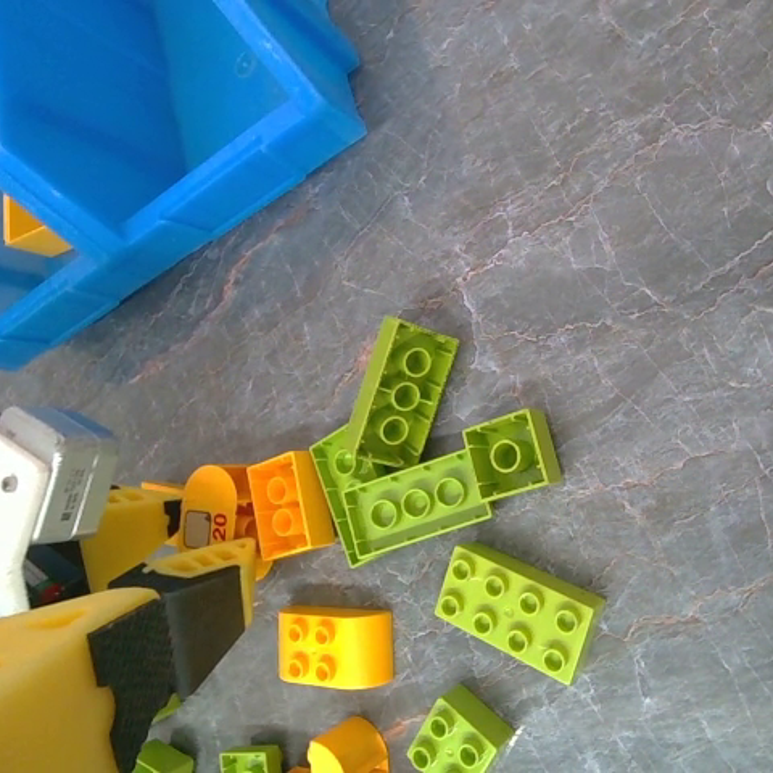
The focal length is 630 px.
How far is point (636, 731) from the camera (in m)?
0.24
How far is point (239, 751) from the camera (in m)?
0.32
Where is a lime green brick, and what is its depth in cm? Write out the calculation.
Pixel: (532, 615)
Edges: (444, 578), (588, 643)
Span in the image = sqrt((588 - 444)^2 + (643 - 578)^2) = 158 px
Real span ≈ 6.5 cm
Depth = focal length * real span / span in the image = 630 * 6.5 / 158 = 25.9 cm
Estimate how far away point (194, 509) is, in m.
0.32
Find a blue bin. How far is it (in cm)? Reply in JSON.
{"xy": [142, 121], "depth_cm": 37.6}
